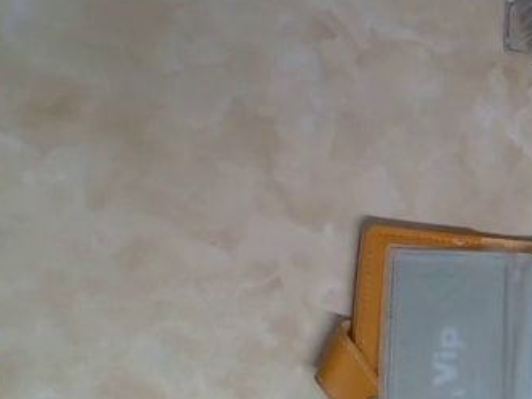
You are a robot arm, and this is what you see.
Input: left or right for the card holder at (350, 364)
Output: Right.
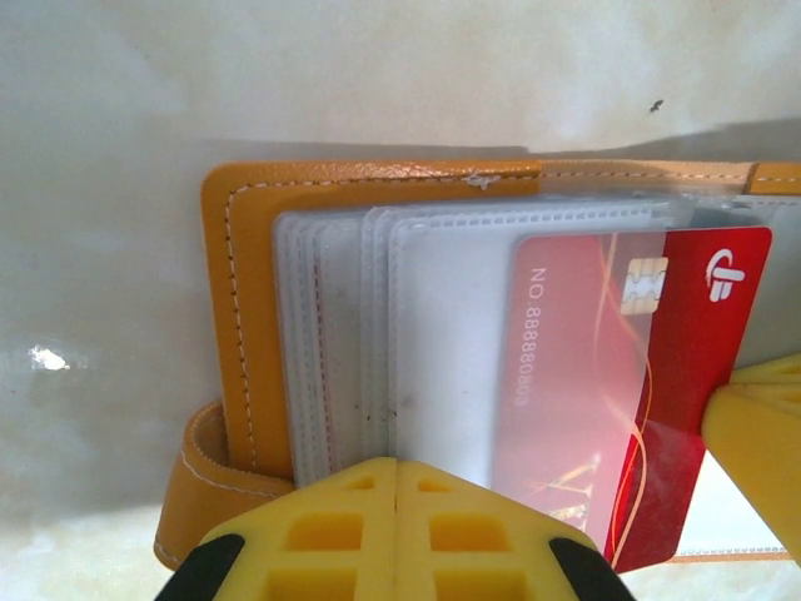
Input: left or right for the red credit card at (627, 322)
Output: Right.
